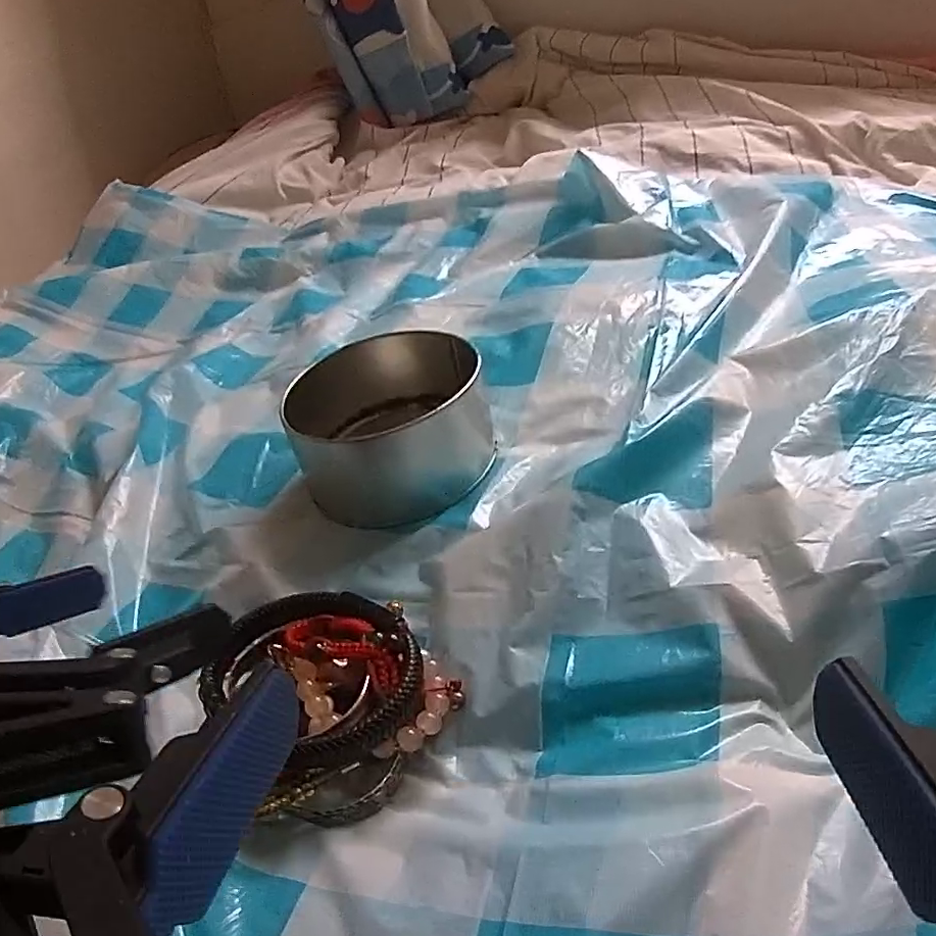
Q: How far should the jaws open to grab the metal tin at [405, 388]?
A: I'd put it at 8.8 centimetres.
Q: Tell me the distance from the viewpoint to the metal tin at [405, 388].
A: 33.6 centimetres from the camera.
